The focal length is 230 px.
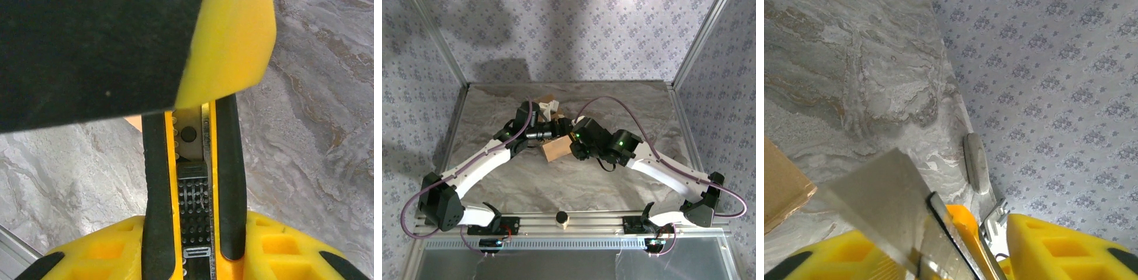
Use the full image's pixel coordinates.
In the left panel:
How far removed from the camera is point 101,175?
0.342 metres

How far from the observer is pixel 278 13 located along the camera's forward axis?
38.2cm

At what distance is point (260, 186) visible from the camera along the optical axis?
1.055 ft

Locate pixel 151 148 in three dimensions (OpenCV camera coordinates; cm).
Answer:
(-1.2, 0.3, 7.4)

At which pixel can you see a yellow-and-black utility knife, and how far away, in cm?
(192,192), 7.7 cm

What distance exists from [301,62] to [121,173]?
1.081 ft

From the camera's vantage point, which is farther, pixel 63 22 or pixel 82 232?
pixel 82 232

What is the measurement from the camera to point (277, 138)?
335 millimetres

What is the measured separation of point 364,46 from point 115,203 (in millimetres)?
455

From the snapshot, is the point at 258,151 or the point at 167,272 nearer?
the point at 167,272

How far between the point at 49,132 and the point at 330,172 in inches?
16.93

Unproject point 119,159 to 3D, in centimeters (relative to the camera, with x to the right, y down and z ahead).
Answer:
(-10.4, 2.9, 34.5)

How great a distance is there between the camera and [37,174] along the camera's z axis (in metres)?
0.349

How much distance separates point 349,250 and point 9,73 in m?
0.387

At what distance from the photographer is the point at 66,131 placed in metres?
0.361

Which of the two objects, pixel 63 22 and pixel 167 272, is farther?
pixel 167 272

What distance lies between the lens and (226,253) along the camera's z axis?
73 millimetres

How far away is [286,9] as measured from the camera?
1.256 feet
